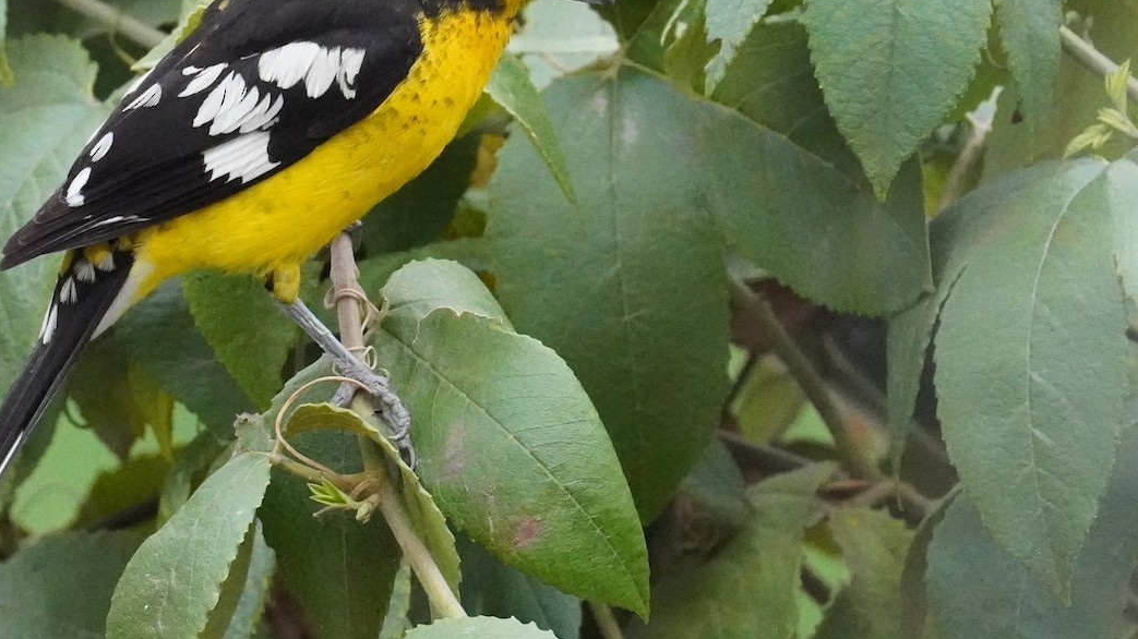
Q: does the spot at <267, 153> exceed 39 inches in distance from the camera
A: no
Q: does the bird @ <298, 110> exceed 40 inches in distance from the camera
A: no
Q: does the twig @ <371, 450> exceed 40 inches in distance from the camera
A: no
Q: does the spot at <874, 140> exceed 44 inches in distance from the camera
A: no
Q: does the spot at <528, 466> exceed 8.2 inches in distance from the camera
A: yes
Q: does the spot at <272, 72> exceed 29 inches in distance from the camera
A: no
